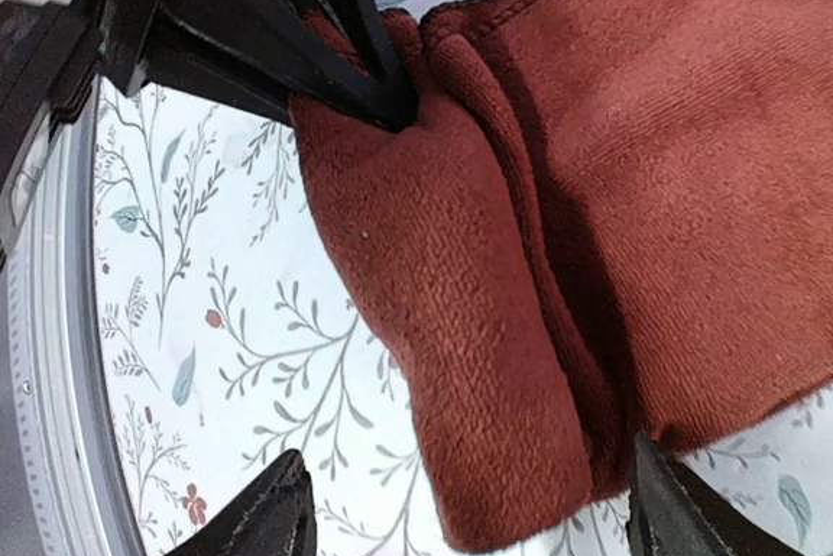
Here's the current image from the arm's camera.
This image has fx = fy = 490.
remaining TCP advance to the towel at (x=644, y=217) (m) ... 0.046
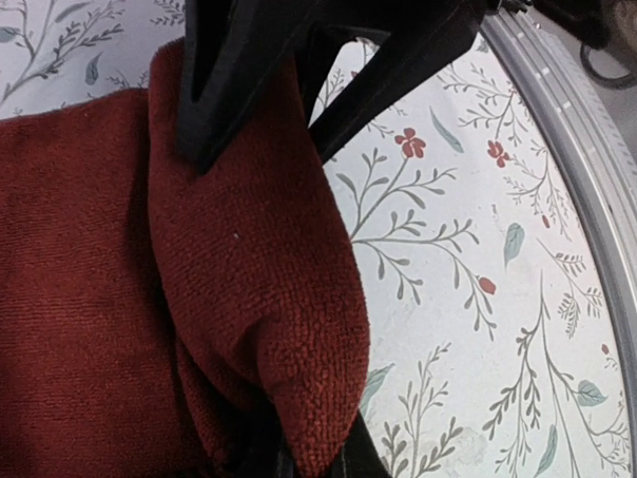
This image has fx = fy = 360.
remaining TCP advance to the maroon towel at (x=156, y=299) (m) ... 0.019
